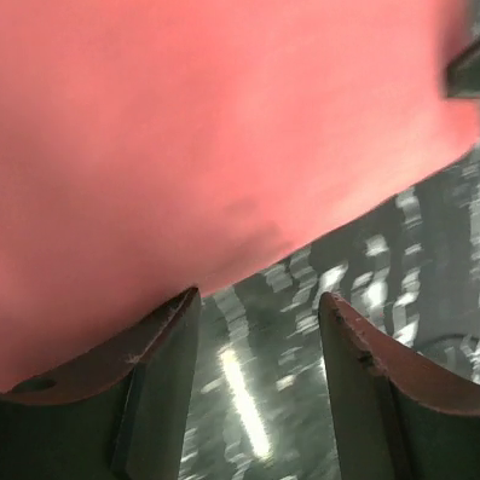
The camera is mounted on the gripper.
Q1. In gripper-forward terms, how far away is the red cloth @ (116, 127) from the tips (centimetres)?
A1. About 2 cm, forward only.

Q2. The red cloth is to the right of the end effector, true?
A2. Nope

